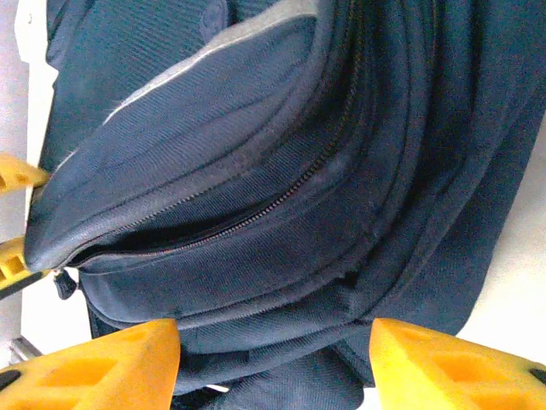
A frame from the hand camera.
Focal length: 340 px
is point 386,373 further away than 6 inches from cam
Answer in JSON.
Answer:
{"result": false}
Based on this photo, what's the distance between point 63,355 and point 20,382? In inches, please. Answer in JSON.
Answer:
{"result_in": 0.4}
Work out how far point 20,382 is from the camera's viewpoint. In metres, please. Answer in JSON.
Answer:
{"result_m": 0.060}
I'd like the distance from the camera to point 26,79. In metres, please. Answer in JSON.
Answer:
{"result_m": 0.642}
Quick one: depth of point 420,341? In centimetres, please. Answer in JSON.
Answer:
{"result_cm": 7.6}
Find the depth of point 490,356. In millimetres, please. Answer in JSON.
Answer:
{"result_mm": 69}
